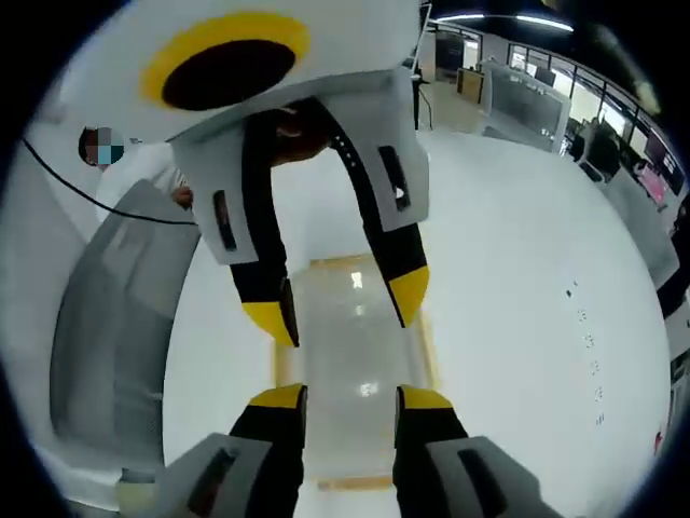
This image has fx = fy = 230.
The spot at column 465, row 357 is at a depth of 8 in.
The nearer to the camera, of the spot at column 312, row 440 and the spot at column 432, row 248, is the spot at column 312, row 440.
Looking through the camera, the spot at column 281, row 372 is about 9 in away.
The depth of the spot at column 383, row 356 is 9 in.
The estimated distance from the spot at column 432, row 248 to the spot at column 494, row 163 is 13 in.
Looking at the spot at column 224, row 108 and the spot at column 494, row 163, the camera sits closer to the spot at column 224, row 108.
